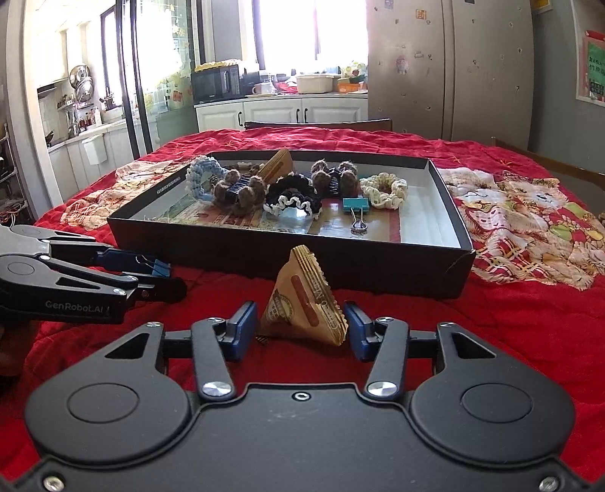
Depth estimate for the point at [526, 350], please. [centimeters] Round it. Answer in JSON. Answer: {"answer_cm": 13}
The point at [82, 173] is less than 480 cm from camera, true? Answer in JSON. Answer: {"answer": true}
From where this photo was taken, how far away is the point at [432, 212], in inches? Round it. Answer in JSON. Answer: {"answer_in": 11}
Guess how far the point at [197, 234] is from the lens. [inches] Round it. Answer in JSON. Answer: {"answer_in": 8}
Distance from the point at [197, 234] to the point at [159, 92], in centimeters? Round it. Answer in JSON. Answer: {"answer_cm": 222}
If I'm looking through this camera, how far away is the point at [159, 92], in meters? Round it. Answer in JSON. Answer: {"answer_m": 1.80}
